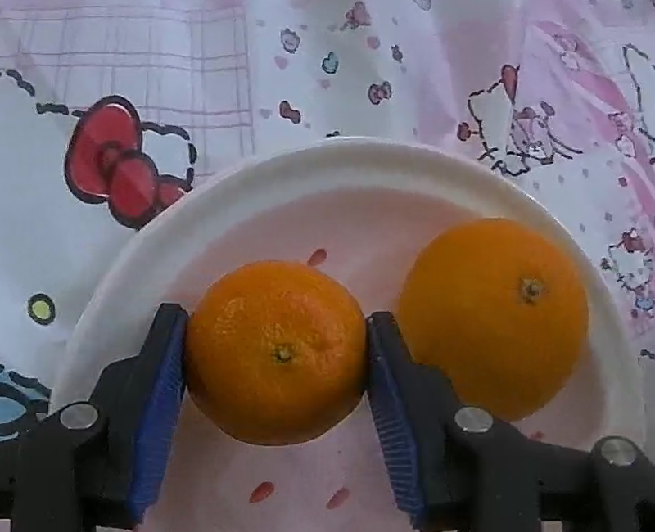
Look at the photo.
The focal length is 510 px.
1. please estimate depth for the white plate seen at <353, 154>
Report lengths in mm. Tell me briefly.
The distance from the camera to the white plate seen at <353, 154> is 156 millimeters.
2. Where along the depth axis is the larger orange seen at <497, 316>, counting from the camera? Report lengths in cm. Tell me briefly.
The larger orange seen at <497, 316> sits 12.8 centimeters from the camera.
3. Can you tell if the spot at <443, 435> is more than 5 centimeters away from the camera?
yes
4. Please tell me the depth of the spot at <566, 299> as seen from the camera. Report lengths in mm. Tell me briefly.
Along the camera's viewing axis, the spot at <566, 299> is 132 millimeters out.
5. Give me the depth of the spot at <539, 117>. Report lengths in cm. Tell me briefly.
Looking through the camera, the spot at <539, 117> is about 21.0 centimeters away.
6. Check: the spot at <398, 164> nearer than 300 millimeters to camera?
yes
